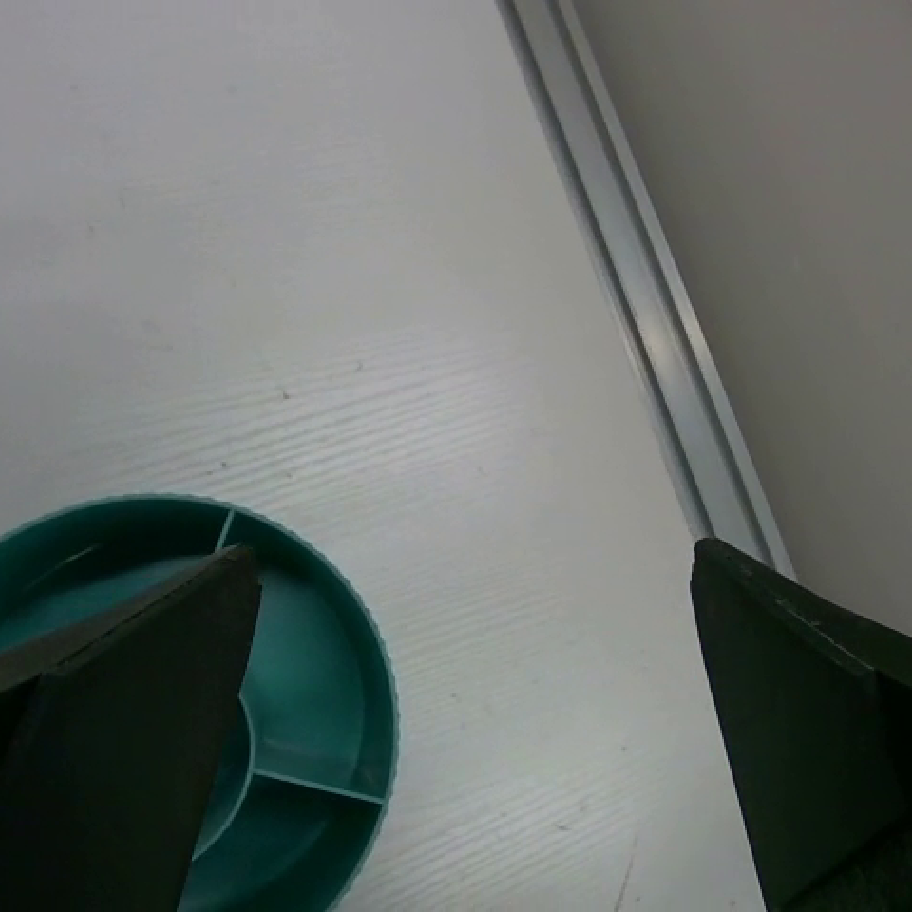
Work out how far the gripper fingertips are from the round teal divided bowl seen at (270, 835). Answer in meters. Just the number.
0.193

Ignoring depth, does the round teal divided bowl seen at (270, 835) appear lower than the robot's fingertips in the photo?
yes

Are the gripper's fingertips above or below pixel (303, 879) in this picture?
above

